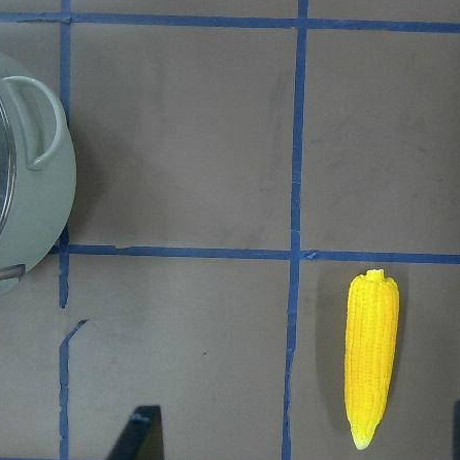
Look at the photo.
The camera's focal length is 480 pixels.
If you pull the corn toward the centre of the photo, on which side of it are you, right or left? left
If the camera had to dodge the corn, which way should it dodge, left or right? left
